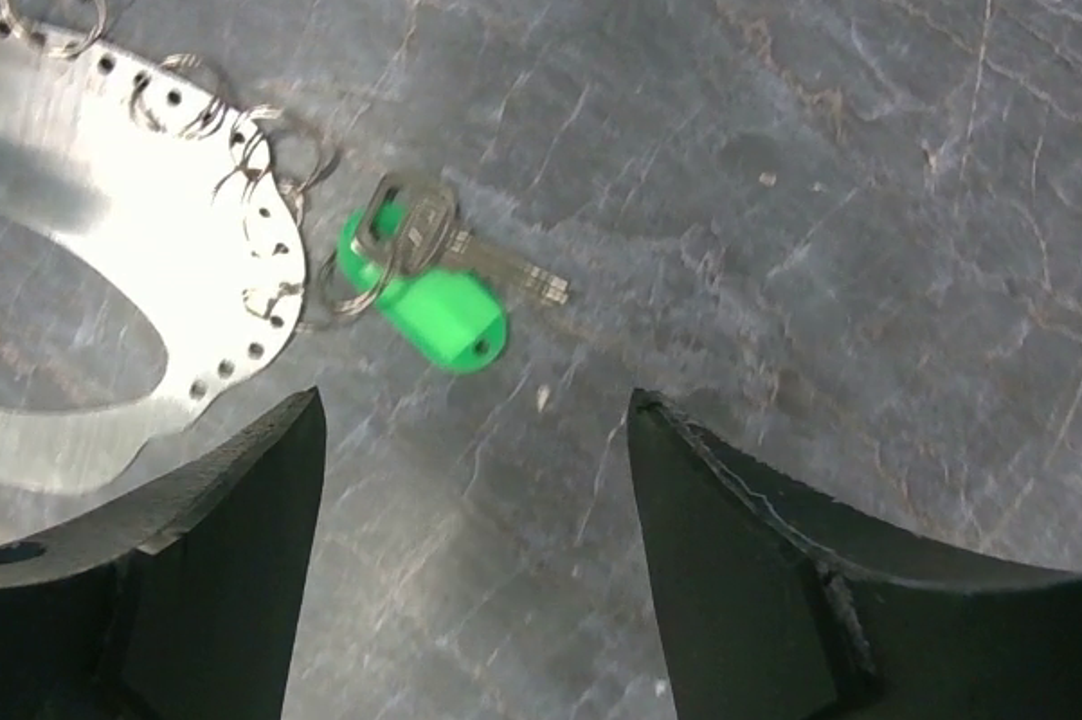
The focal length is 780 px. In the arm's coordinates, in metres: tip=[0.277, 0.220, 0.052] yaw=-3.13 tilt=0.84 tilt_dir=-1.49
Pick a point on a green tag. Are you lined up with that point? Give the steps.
Green tag: pixel (441, 308)
Going straight down, the gripper lands at: (490, 379)
Offset right in the picture ~ -0.012 m
Offset up in the picture ~ 0.018 m
Picture right, in the arm's axes = (cos(yaw), sin(yaw)) = (cos(-3.13), sin(-3.13)) = (-1.000, -0.012)
Picture up, in the arm's axes = (-sin(yaw), cos(yaw)) = (0.012, -1.000)
Move = offset right * picture right + offset up * picture up = -0.012 * (-1.000, -0.012) + 0.018 * (0.012, -1.000) = (0.012, -0.018) m
Target = tip + move = (0.277, 0.220) + (0.012, -0.018) = (0.289, 0.202) m
Distance to move = sqrt(0.012**2 + (-0.018)**2) = 0.022 m
Lined up (within 0.02 m)? 0.022 >= 0.02, so no
